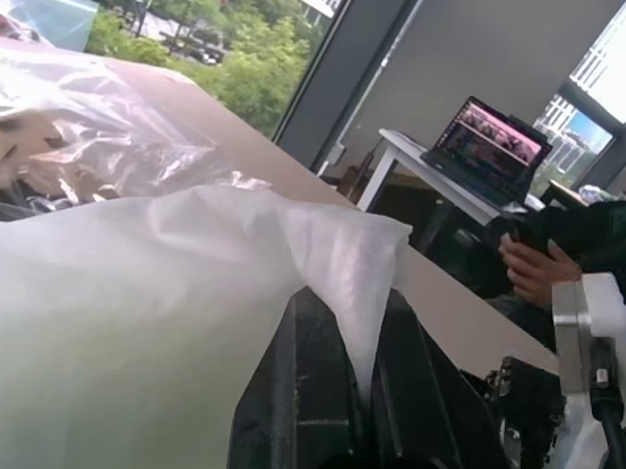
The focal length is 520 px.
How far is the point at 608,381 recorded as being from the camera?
8.18 inches

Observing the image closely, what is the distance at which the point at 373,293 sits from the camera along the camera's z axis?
7.4cm

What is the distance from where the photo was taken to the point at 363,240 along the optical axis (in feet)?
0.269

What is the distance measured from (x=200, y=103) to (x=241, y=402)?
67.0 cm

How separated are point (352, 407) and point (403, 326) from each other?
0.014 m

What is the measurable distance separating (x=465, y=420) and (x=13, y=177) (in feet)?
0.936

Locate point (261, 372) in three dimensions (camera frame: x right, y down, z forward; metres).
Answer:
(-0.006, 0.018, 0.065)

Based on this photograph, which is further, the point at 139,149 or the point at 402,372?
the point at 139,149

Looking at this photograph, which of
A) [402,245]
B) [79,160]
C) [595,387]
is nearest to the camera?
[402,245]

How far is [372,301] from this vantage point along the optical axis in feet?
0.239

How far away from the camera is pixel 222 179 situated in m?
0.423

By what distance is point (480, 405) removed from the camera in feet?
0.207

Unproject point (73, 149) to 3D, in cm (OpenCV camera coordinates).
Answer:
(-15.0, -5.3, 32.4)

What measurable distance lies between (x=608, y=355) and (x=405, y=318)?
0.598 ft

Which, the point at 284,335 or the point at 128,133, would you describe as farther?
the point at 128,133

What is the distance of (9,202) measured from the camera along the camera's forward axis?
0.270 metres

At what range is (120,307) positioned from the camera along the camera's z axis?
9.6cm

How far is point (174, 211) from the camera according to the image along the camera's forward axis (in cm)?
10.9

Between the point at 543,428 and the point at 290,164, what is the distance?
482 millimetres

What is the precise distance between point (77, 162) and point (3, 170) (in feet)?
0.159

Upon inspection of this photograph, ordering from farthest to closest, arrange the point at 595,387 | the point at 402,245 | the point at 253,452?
the point at 595,387
the point at 402,245
the point at 253,452

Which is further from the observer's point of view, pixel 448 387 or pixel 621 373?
pixel 621 373

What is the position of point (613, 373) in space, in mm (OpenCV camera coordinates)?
(121, 56, 210)
